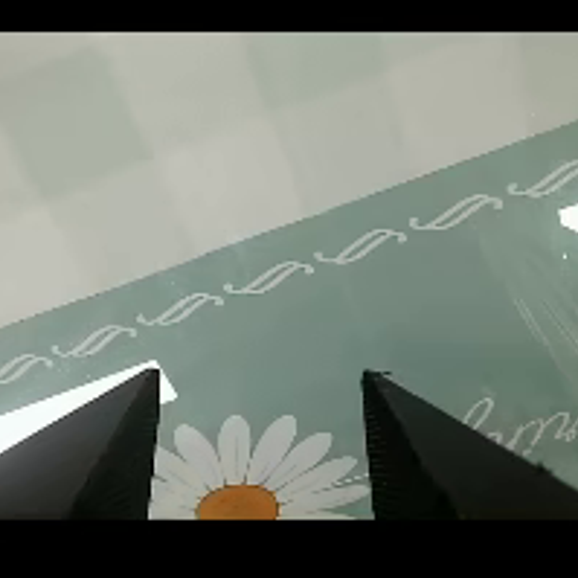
**Question:** Distance of the spot at column 225, row 76 from the lens (cm)? Number only.
**Answer:** 21.4

**Question:** What's the 3D distance the spot at column 225, row 76 to the spot at column 271, row 193 (cm)? Number only.
**Answer:** 4.2

**Question:** the spot at column 379, row 335 further from lens than the spot at column 242, row 169
**Answer:** yes

**Question:** How far back from the lens is the spot at column 91, row 358 (cm)? Number only.
**Answer:** 26.6

**Question:** What depth does the camera see the spot at column 42, row 187 at (cm)? Number only.
**Answer:** 22.7

**Question:** At what distance from the camera does the spot at column 254, row 88 appear (cm)? Number only.
**Answer:** 21.6

